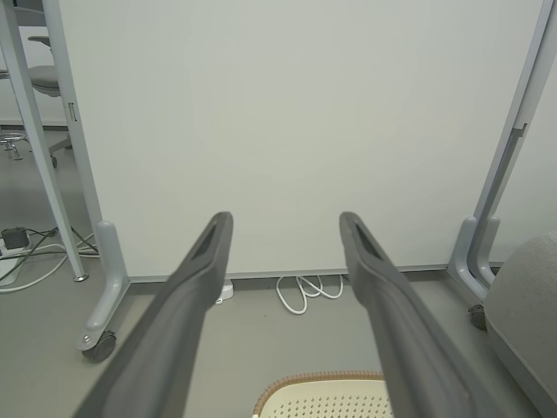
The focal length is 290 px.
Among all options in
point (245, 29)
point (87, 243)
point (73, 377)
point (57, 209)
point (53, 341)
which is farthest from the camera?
point (87, 243)

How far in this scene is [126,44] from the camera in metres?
0.524

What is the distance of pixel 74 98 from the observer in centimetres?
55.8

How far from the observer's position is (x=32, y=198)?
1355mm

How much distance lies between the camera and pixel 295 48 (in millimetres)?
544

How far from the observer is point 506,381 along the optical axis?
1.911ft

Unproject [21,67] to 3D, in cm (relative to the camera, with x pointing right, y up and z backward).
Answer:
(-59.1, 32.5, -64.2)

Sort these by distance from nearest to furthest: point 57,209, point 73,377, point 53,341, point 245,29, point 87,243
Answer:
point 245,29 → point 73,377 → point 53,341 → point 57,209 → point 87,243

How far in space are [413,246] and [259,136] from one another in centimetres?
53.1

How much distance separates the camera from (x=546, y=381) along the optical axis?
0.445m

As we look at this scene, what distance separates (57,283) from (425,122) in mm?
1093

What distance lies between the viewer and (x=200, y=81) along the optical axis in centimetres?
56.1

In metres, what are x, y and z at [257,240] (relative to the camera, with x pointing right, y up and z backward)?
(-0.054, -0.081, -0.738)

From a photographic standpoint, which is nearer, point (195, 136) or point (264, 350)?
point (195, 136)

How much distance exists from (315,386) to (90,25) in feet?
2.417

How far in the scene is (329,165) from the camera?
0.660 metres

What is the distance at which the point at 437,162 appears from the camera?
67.5 cm

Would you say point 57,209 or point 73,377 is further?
point 57,209

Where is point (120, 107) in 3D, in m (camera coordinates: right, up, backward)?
(-0.317, 0.203, -0.573)

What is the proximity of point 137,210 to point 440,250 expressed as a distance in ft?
2.689

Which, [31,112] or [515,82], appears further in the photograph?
[31,112]

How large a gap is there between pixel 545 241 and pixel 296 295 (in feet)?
1.931

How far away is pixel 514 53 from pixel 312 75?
1.511 ft
